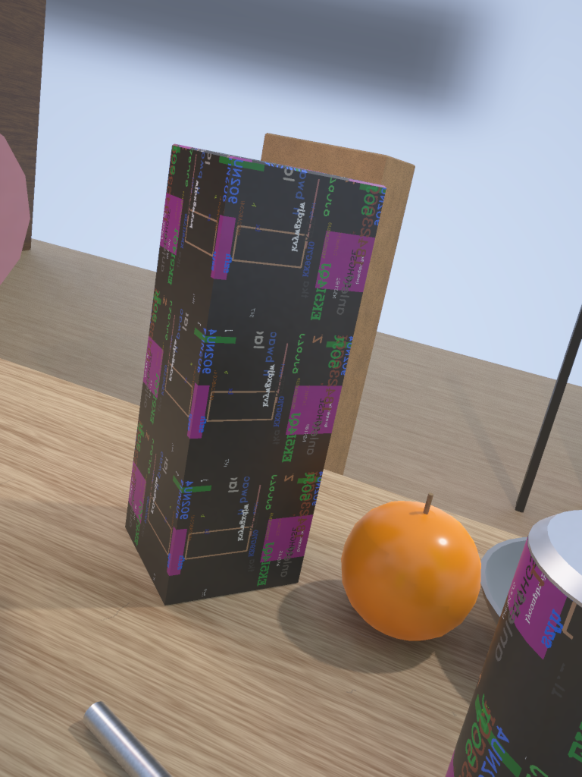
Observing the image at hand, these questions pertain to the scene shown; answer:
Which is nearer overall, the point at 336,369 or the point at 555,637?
the point at 555,637

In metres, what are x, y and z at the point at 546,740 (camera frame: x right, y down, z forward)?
(0.066, 0.091, 0.173)

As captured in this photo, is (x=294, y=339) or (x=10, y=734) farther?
(x=294, y=339)

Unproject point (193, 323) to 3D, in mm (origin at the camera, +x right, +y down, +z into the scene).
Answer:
(-41, -27, 283)

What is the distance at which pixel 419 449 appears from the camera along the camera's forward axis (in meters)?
2.87

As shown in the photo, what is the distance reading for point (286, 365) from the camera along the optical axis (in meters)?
0.30

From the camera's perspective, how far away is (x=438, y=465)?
2.75 m

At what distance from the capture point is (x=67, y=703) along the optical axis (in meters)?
0.25

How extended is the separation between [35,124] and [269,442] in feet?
18.09

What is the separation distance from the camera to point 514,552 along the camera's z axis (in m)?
0.37

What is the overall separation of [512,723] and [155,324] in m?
0.23

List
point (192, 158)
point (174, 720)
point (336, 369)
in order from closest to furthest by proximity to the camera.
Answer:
point (174, 720) → point (192, 158) → point (336, 369)

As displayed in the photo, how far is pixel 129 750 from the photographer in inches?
8.96

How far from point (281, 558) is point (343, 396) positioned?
60.85 inches

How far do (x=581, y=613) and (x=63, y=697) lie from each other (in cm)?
19.2

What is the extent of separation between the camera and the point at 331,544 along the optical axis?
0.39 meters

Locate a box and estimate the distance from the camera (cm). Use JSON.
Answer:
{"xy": [244, 368], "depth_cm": 28.7}

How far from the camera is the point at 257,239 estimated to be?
267 mm
